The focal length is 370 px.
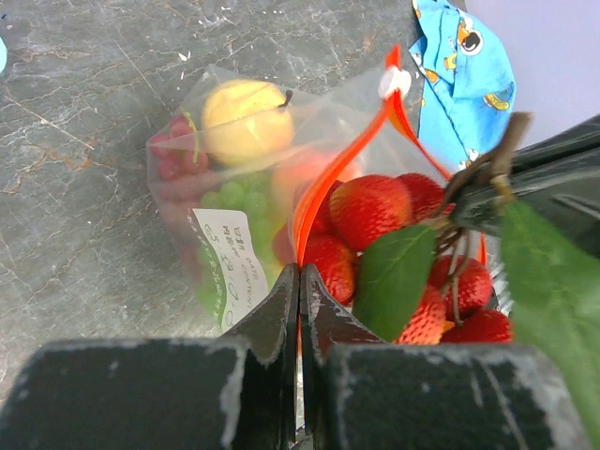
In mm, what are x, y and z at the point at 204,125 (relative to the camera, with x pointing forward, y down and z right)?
(294, -80, -81)

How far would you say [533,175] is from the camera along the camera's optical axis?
0.131 metres

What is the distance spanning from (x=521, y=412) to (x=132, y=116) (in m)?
0.330

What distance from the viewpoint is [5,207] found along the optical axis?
0.248 meters

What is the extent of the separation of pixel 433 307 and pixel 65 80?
0.991 feet

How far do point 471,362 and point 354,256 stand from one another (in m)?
0.135

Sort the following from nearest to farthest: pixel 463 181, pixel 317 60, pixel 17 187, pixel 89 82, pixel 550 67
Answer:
pixel 463 181 → pixel 17 187 → pixel 89 82 → pixel 317 60 → pixel 550 67

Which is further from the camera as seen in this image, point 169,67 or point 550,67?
point 550,67

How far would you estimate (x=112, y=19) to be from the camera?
0.974 feet

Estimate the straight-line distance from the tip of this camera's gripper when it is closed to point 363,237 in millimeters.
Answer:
32

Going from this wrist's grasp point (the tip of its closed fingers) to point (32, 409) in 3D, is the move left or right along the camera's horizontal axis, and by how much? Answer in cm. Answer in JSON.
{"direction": "left", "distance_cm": 2.0}

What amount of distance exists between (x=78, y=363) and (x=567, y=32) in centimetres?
72.0

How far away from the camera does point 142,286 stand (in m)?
0.292

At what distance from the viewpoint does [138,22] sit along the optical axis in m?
0.308

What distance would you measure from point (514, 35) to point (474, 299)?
595mm

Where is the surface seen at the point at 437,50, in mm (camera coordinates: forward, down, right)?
(518, -249, 188)

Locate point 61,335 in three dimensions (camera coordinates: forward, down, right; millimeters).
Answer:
(259, 79, -175)

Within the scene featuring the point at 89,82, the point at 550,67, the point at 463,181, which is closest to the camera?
the point at 463,181

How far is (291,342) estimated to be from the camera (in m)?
0.078

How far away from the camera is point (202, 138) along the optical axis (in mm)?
293

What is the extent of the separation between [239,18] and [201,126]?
0.472ft

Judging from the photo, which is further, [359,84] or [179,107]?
[359,84]

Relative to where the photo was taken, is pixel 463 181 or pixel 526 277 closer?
pixel 526 277

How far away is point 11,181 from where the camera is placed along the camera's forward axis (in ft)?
0.824

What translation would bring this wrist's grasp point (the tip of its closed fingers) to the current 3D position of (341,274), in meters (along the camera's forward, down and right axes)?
(0.010, 0.002, 0.018)

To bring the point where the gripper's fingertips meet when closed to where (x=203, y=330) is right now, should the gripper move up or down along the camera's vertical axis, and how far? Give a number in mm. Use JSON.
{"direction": "down", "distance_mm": 73}

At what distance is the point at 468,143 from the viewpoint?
56.1 cm
